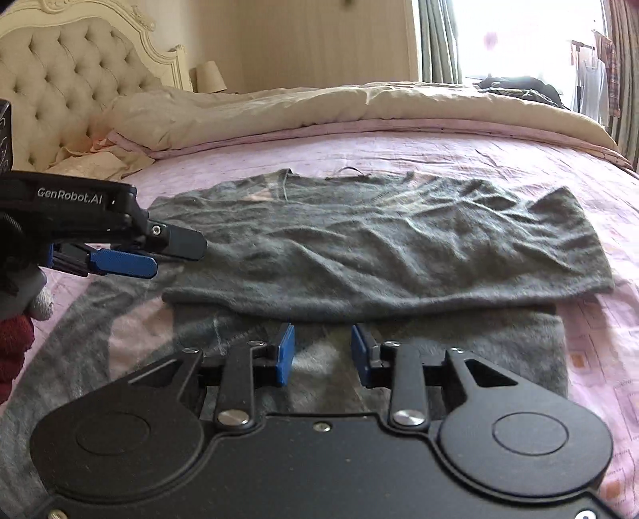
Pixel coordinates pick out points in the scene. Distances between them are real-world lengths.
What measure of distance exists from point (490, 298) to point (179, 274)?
227 mm

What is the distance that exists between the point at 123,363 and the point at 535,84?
1315 millimetres

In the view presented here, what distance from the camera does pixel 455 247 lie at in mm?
187

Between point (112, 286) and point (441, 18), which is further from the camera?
point (441, 18)

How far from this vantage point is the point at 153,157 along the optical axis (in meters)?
0.773

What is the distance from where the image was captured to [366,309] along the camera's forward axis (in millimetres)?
166

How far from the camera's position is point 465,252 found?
183 mm

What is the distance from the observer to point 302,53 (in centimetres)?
188.5

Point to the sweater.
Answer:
[380, 248]

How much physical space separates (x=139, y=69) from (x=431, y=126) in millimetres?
1374

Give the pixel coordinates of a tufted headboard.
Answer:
[72,88]

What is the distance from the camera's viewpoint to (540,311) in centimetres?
14.1

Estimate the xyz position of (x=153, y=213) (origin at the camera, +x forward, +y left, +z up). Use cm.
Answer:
(32.4, 20.9, 5.8)

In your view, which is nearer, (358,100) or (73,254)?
(73,254)

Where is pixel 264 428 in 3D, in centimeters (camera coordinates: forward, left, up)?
(5.4, 1.2, -3.5)

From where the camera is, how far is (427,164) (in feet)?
1.338

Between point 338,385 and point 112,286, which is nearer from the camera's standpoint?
point 338,385

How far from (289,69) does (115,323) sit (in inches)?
94.62

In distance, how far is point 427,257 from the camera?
0.188 meters
